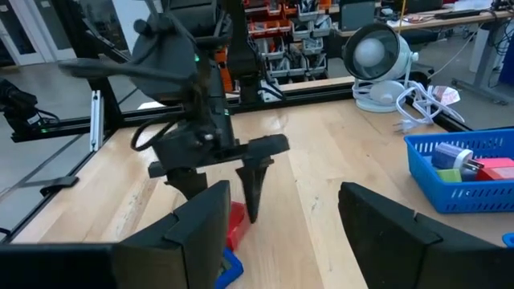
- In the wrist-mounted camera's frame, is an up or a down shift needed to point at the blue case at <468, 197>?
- Down.
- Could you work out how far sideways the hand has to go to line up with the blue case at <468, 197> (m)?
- Right by 0.23 metres.
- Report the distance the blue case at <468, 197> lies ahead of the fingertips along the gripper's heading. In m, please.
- 0.16 metres.
